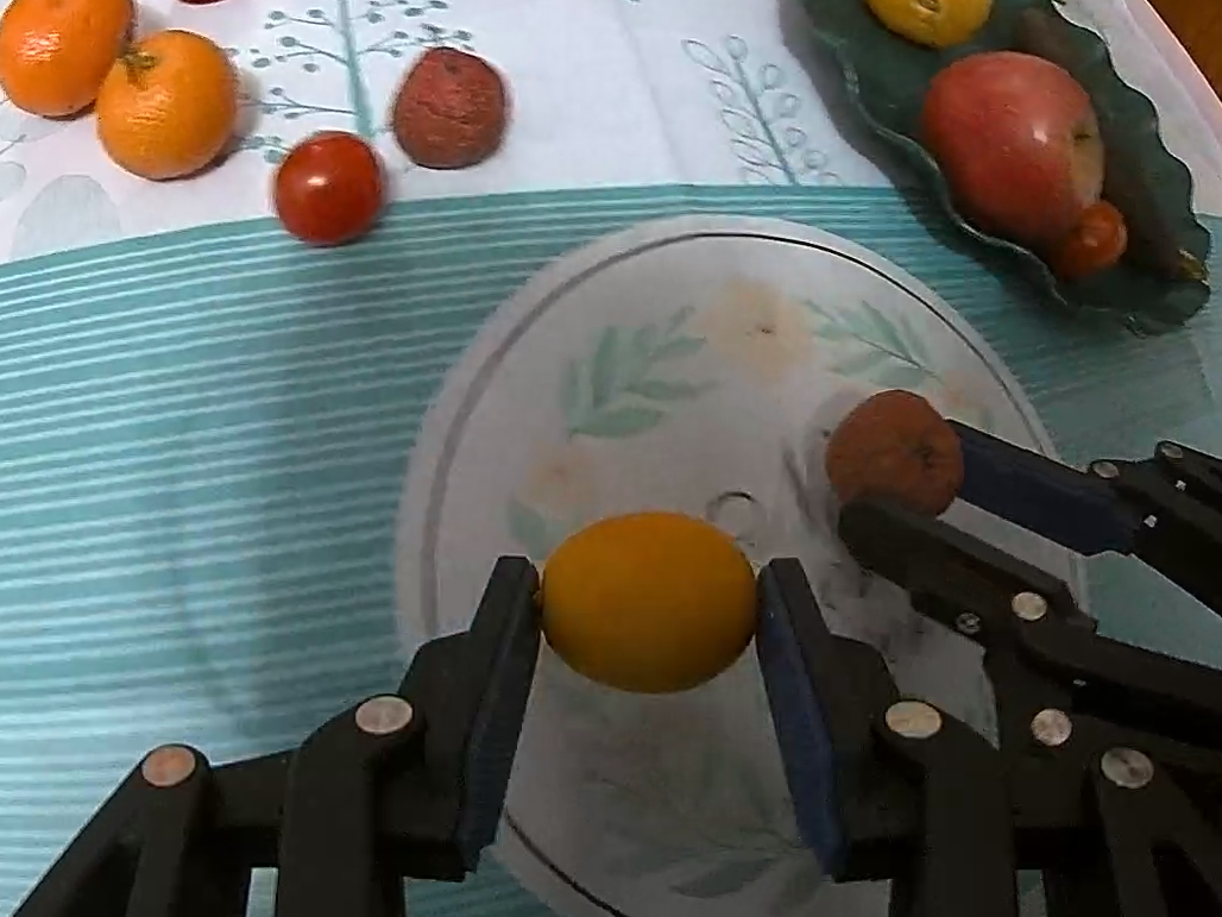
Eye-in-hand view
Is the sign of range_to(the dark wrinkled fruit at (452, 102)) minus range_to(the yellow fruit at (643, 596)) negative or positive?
positive
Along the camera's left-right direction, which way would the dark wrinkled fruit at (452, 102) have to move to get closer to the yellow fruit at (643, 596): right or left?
right
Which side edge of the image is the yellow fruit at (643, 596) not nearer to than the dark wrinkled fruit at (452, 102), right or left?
left
